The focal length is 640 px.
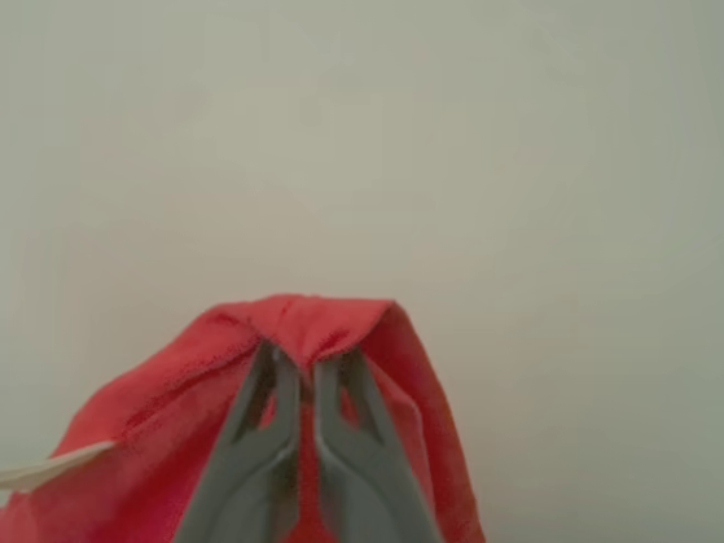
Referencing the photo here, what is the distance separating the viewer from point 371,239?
0.267 metres

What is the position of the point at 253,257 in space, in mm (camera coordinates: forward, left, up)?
(285, 49, 7)

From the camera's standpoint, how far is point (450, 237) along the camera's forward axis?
25.9cm

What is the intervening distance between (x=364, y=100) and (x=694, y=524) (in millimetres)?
244

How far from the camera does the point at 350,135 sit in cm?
24.8

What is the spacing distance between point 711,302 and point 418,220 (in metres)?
0.115

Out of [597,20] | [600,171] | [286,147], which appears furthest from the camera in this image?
[286,147]

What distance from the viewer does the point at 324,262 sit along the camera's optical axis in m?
0.278

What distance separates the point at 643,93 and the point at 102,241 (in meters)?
0.237

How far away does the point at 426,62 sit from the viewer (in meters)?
0.229

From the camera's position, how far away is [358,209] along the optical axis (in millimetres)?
262

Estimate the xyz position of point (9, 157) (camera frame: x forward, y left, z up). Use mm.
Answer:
(291, 166, 54)

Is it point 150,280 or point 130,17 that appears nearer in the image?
point 130,17

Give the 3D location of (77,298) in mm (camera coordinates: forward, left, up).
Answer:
(321, 147, -14)

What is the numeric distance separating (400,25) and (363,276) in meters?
0.103

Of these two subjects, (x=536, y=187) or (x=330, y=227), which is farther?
(x=330, y=227)

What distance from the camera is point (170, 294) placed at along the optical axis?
30.6cm

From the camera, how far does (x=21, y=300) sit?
13.08 inches

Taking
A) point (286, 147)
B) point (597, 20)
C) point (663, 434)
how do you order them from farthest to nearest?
point (663, 434)
point (286, 147)
point (597, 20)

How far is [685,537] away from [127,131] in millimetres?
316

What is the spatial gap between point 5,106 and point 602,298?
0.270 meters

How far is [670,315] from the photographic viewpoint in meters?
0.253

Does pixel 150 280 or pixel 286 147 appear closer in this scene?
pixel 286 147
